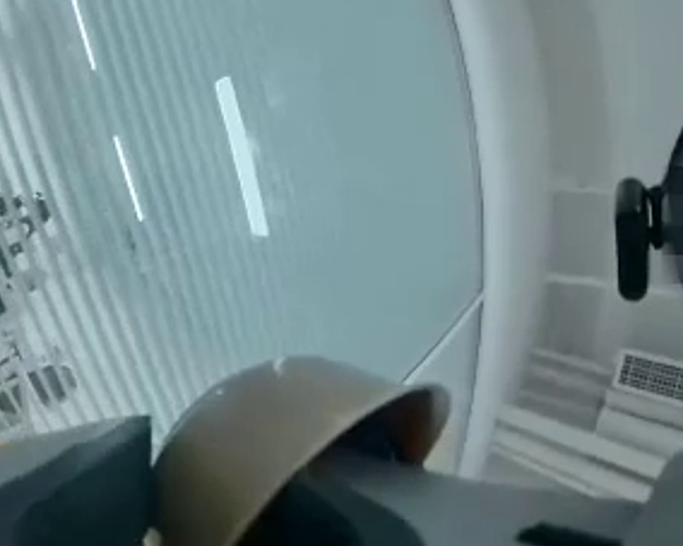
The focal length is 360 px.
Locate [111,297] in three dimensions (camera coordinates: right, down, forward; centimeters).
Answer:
(-26.9, 3.4, 37.5)

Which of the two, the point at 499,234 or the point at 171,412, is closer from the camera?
the point at 171,412

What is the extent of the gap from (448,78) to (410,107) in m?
0.258

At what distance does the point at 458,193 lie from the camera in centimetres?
108.3

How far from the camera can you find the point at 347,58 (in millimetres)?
650

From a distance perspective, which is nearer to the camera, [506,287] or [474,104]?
[474,104]

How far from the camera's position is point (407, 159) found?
84.5 cm

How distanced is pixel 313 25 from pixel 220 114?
274mm

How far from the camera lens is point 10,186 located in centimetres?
26.2

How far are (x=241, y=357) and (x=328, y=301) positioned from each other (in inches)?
8.05

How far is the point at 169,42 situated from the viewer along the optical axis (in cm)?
37.7

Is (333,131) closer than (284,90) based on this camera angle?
No

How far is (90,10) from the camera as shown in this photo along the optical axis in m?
0.289

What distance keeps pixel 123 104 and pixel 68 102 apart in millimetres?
68

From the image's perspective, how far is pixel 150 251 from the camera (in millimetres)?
407

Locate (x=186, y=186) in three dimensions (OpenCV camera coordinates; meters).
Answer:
(-0.193, -0.114, 0.432)

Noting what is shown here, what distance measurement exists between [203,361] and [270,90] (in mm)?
427

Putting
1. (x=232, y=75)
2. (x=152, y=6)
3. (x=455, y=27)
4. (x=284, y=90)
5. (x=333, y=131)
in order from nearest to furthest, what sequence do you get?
(x=152, y=6), (x=232, y=75), (x=284, y=90), (x=333, y=131), (x=455, y=27)

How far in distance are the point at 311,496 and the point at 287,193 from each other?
53.5 centimetres

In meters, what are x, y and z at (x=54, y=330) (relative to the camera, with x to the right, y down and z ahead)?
(-0.320, 0.076, 0.325)

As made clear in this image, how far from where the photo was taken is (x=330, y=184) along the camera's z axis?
2.139 feet

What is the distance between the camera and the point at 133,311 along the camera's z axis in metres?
0.402

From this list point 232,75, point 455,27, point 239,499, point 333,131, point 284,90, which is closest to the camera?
point 239,499
